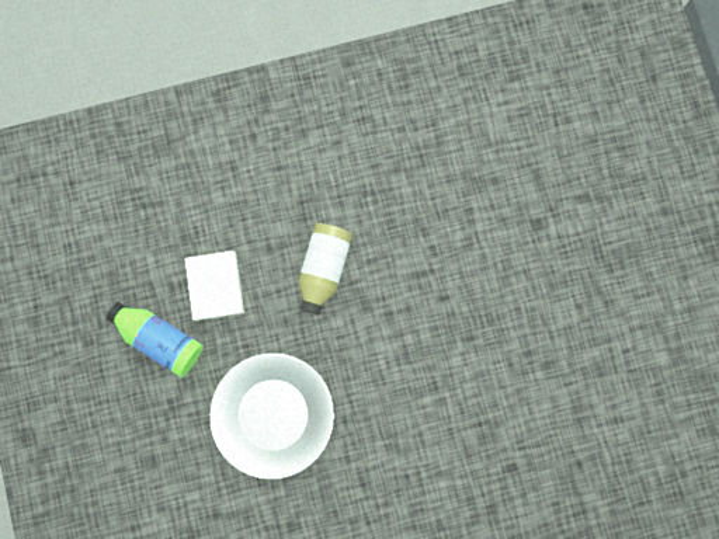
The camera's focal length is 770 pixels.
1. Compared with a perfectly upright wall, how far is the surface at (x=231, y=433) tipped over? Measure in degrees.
69
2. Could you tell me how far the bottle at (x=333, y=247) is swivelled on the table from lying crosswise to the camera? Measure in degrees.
74
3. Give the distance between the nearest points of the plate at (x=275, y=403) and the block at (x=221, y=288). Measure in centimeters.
6.6
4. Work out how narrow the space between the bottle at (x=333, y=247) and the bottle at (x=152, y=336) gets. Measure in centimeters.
14.8
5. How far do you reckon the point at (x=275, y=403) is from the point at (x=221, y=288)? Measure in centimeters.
18.4
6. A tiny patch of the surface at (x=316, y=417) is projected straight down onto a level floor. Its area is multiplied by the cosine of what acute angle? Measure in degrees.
21
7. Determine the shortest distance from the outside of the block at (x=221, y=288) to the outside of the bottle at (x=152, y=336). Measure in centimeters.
2.3
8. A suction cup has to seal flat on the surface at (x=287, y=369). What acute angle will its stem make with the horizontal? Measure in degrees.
70
